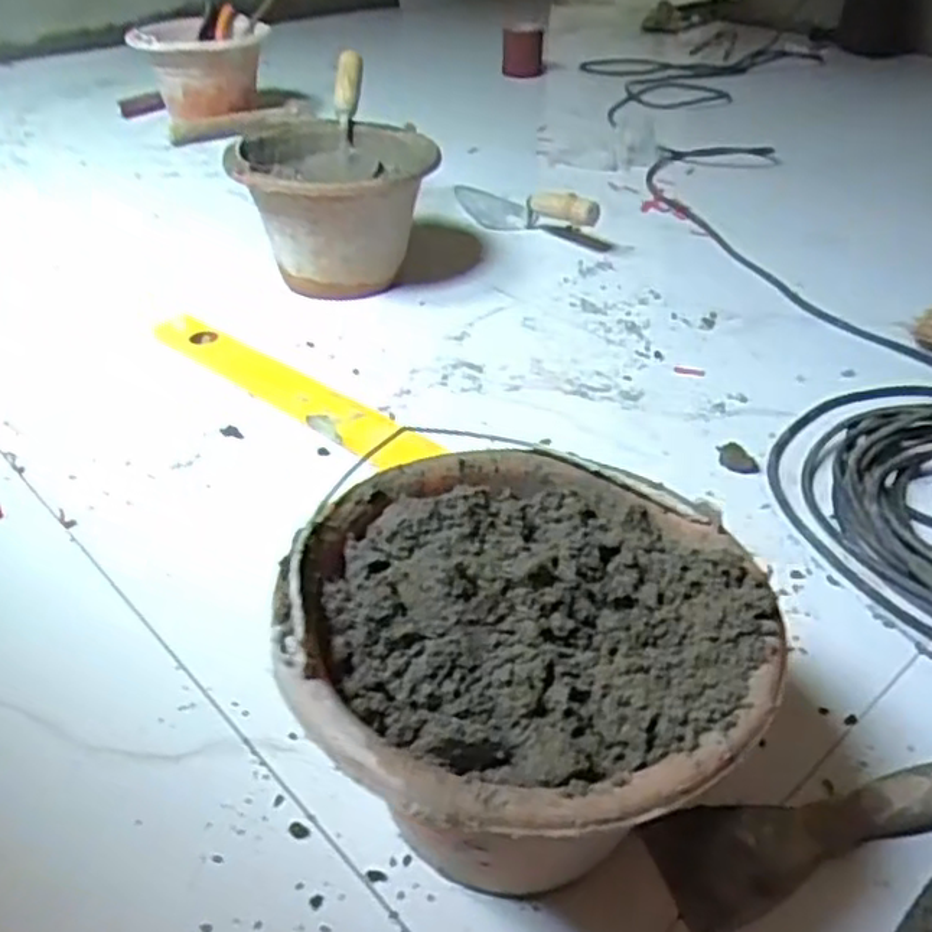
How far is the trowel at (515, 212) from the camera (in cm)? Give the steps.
Edges: (459, 205), (600, 213)
Real size ≈ 20.9 cm
Size in the image = √((600 − 459)² + (213 − 205)²) = 141 px
Focal length ≈ 890 px
Depth = focal length × real size / size in the image = 890 × 20.9 / 141 = 131.9 cm
